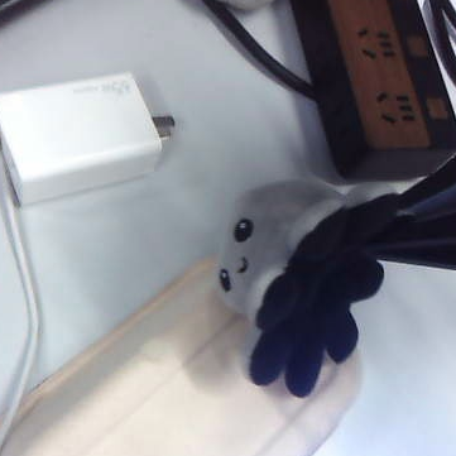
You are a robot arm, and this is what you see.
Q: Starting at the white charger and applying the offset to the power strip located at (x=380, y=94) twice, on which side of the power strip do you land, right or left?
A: right
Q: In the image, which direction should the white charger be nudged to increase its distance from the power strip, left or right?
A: left
